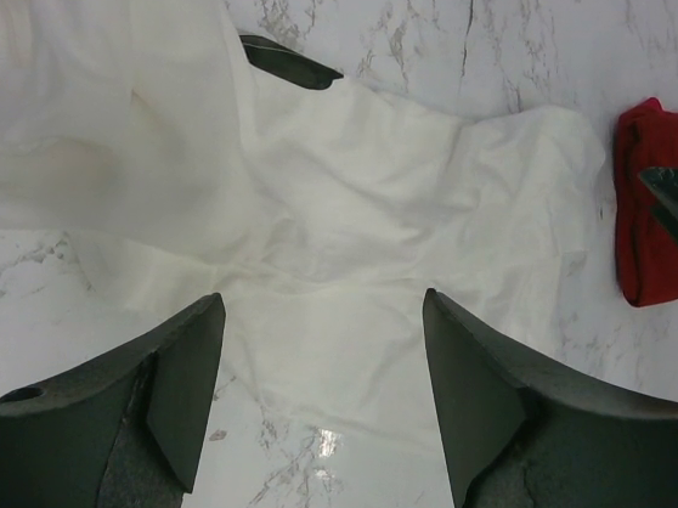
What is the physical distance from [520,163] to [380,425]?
261 millimetres

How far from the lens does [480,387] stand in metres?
0.095

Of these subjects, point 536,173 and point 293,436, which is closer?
point 293,436

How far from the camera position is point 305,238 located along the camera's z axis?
32.1cm

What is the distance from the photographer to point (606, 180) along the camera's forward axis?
53.1 centimetres

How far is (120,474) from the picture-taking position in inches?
2.94

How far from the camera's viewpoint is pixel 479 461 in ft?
0.315

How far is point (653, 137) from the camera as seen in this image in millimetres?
506

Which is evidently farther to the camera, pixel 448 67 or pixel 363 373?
pixel 448 67

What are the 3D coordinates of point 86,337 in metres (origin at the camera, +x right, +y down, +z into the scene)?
(-0.135, 0.045, 0.250)

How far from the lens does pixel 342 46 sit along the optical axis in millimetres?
332

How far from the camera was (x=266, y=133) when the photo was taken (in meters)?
0.304

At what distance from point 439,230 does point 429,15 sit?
6.78 inches

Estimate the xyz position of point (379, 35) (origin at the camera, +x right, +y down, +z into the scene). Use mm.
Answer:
(30, -162, 351)

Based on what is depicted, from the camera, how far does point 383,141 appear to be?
1.166ft

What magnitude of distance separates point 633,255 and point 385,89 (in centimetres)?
36.2

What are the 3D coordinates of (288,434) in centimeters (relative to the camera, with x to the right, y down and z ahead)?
(-3.4, 12.2, 32.1)

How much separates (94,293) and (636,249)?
1.762 feet

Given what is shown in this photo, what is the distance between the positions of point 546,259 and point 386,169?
0.201 meters

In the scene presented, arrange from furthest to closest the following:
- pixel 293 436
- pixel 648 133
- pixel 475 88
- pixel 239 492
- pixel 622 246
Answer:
pixel 622 246, pixel 648 133, pixel 475 88, pixel 293 436, pixel 239 492

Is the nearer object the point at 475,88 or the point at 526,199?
the point at 475,88

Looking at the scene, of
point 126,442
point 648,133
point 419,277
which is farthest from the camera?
point 648,133

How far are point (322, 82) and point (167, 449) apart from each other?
0.270 metres
